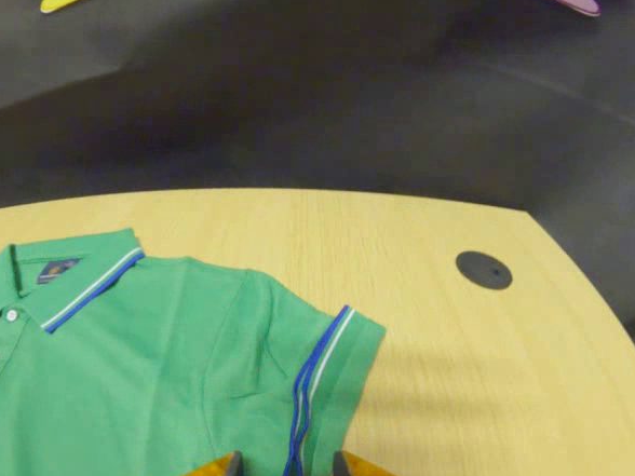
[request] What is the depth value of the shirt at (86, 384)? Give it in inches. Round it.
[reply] 6 in
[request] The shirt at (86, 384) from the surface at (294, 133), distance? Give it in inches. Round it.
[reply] 14 in
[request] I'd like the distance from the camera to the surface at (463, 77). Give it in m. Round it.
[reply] 0.33 m
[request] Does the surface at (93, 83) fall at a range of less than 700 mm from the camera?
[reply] Yes
